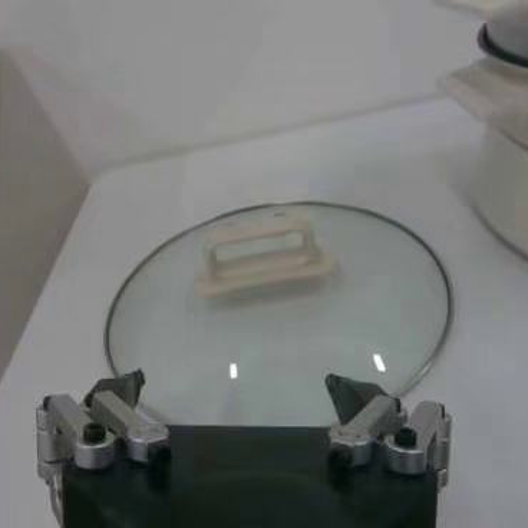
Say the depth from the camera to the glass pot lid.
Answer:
Looks like 383 mm.
